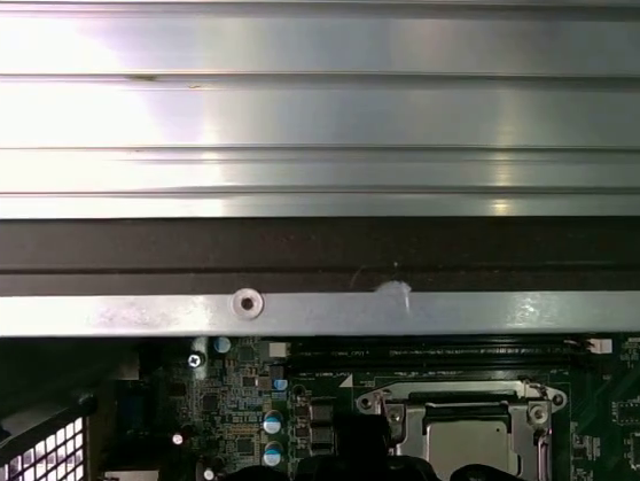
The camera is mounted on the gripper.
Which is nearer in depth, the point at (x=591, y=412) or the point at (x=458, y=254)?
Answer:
the point at (x=458, y=254)
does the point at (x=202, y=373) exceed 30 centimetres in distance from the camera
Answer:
no
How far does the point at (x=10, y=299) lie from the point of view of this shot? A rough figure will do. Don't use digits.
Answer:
seven centimetres
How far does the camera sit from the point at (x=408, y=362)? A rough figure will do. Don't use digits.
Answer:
twenty-two centimetres
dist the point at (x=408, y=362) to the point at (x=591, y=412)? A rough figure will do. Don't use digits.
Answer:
ten centimetres
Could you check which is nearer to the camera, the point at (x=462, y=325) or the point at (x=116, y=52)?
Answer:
the point at (x=462, y=325)
